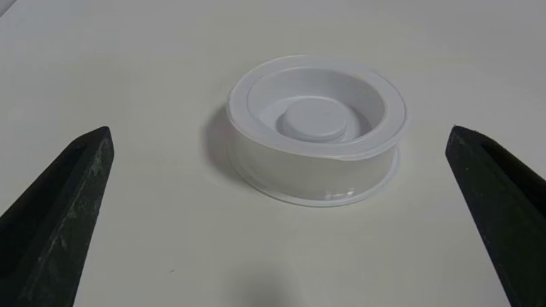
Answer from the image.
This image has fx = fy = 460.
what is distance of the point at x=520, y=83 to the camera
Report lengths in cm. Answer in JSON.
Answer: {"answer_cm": 39.1}
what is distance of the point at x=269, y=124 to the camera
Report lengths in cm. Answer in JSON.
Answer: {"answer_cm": 31.0}
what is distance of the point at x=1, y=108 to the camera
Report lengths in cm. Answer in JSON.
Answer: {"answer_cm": 34.7}
